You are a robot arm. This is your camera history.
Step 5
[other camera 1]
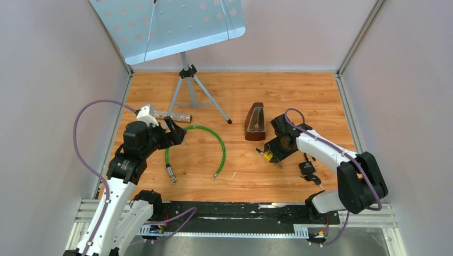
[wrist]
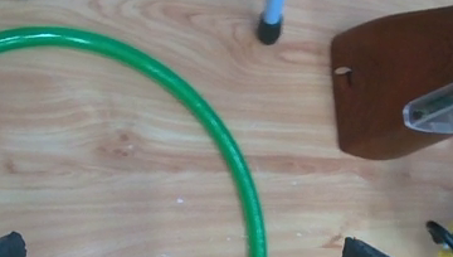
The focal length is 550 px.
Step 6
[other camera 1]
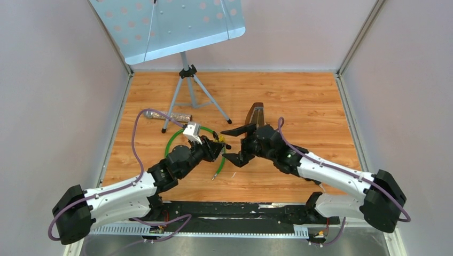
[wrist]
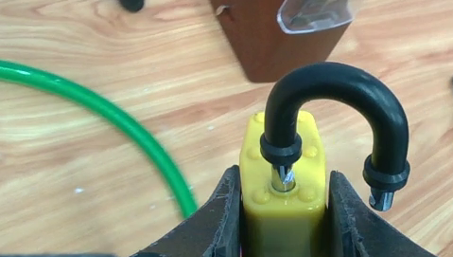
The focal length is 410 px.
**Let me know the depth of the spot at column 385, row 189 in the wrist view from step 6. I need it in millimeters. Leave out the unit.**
97

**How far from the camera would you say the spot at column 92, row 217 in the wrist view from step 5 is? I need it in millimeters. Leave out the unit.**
341

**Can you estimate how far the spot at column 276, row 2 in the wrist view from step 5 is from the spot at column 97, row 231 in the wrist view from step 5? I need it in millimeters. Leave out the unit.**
205

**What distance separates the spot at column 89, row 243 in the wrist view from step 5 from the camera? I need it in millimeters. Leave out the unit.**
336

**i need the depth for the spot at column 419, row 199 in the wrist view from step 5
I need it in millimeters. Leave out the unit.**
511

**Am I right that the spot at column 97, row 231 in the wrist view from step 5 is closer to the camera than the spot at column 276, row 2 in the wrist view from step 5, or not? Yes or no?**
yes

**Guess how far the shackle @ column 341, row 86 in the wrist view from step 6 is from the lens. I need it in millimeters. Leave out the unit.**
86

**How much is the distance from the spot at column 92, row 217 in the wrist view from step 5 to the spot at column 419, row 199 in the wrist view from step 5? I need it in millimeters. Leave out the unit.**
314

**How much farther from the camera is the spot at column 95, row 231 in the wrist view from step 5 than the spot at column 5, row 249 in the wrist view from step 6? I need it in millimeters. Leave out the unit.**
82

